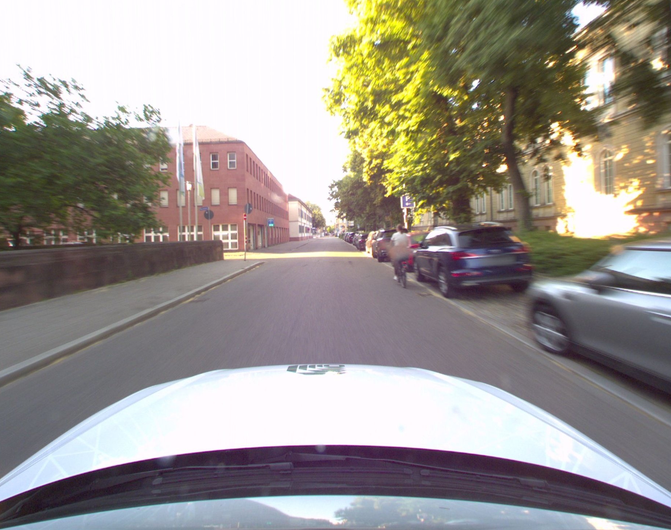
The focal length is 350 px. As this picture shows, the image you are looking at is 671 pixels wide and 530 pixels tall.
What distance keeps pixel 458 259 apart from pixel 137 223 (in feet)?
31.3

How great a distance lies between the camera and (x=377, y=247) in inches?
743

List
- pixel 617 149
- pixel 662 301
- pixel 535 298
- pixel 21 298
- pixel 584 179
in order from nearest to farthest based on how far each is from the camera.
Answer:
pixel 662 301
pixel 535 298
pixel 21 298
pixel 617 149
pixel 584 179

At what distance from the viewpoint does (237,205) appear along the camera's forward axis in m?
29.2

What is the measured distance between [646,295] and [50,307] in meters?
9.46

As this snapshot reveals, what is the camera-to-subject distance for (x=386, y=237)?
18.3 m

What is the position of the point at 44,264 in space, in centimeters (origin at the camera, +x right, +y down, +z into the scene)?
(-656, -1, 753)

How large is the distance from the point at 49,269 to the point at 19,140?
168 inches

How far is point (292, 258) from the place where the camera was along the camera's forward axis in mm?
22275

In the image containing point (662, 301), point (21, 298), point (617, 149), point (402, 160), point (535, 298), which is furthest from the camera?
point (617, 149)

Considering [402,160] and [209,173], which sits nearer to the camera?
[402,160]

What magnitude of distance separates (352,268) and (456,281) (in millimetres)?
7860

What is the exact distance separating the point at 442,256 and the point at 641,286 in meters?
5.05

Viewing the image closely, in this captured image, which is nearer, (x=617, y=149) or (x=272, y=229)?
(x=617, y=149)

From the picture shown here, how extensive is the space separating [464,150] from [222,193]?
20.3 metres

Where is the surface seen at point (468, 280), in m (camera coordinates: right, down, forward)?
(2.78, 0.29, 7.79)

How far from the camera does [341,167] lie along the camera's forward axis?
152 feet

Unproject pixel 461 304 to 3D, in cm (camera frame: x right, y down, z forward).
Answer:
(259, 78, 771)

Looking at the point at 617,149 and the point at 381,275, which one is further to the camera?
the point at 617,149

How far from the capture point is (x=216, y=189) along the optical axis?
2919 cm

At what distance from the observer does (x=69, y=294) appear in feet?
27.3

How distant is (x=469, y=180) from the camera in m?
17.9

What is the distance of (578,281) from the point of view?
3.97 m
